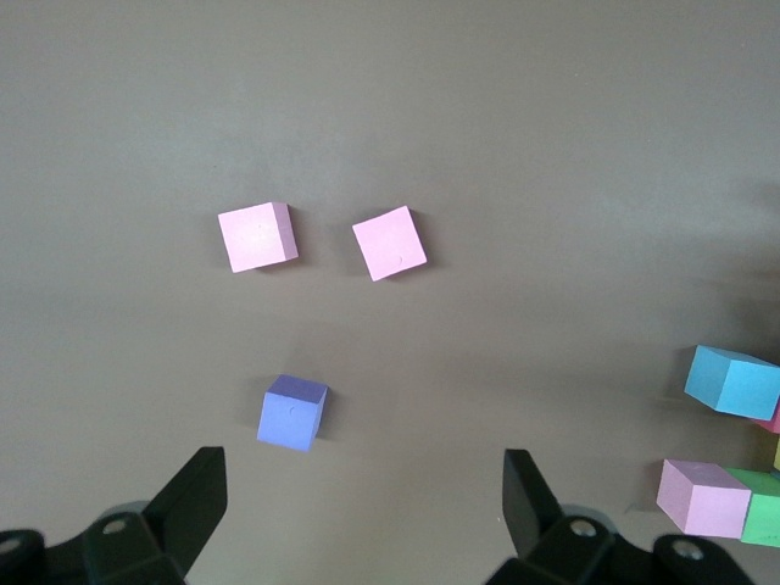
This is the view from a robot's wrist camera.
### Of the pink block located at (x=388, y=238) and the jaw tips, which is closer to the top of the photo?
the pink block located at (x=388, y=238)

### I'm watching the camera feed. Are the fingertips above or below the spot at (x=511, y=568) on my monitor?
above

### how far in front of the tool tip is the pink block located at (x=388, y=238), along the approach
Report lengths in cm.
33.6 centimetres

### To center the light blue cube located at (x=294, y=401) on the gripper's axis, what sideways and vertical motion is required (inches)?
left by 4.0 inches and down by 3.3 inches

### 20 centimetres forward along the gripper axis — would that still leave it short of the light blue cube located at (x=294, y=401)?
yep

